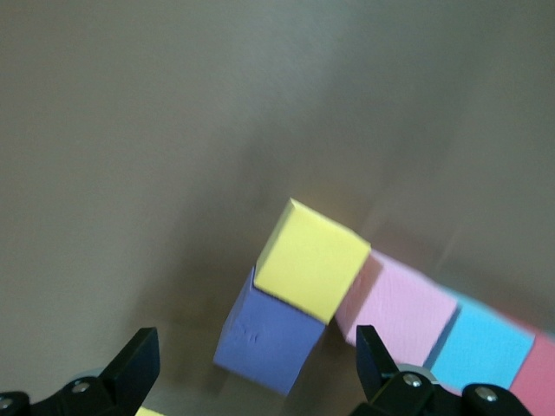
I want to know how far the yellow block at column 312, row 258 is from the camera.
It's about 9.0 inches away.

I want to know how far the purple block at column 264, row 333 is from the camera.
It's about 9.3 inches away.

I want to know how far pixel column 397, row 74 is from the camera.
It's about 10.8 inches away.

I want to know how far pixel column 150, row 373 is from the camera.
It's about 5.5 inches away.

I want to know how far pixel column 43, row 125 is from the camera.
It's about 10.7 inches away.

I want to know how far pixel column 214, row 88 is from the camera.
It's about 10.7 inches away.

